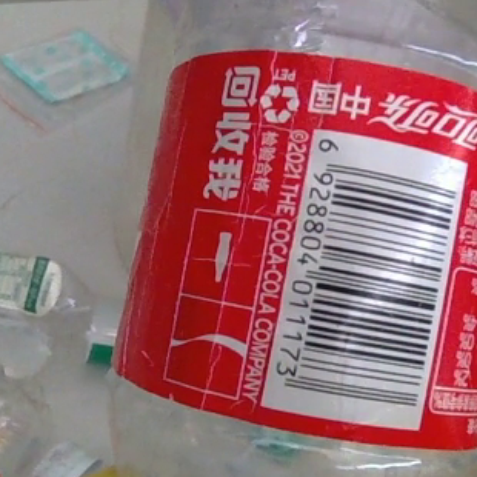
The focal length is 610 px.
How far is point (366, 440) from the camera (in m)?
0.069
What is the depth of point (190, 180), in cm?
7.3
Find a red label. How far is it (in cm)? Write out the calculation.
Location: (328, 270)
Edge pixels: (298, 431), (361, 62)
Span in the image = √((361 − 298)² + (431 − 62)²) = 374 px
Real span ≈ 4.2 cm
Distance from the camera = focal length × real span ÷ span in the image = 610 × 4.2 ÷ 374 = 6.9 cm
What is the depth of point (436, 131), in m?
0.069
